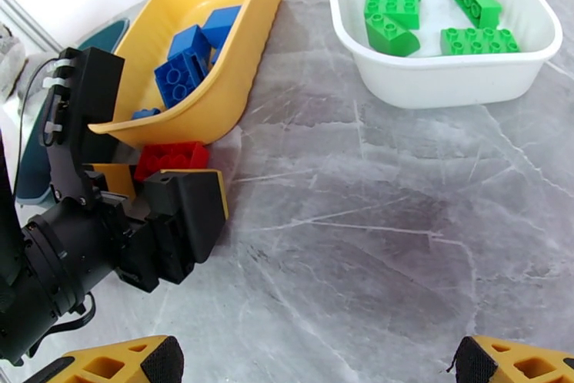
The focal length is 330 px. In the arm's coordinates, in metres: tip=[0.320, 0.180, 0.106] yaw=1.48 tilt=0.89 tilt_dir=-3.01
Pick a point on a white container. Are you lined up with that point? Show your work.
White container: at (462, 69)
Spot straight below the gripper: (363, 340)
Offset right in the picture ≈ 0.073 m
Offset up in the picture ≈ 0.140 m
Picture right, in the arm's axes = (cos(yaw), sin(yaw)) = (cos(1.48), sin(1.48)) = (0.091, 0.996)
Picture up, in the arm's axes = (-sin(yaw), cos(yaw)) = (-0.996, 0.091)
Move = offset right × picture right + offset up × picture up = 0.073 × (0.091, 0.996) + 0.140 × (-0.996, 0.091) = (-0.133, 0.085) m
Target = tip + move = (0.320, 0.180) + (-0.133, 0.085) = (0.187, 0.265) m
Length of the move = √((-0.133)² + 0.085²) = 0.158 m
Lined up (within 0.02 m)? 0.158 ≥ 0.02, so no
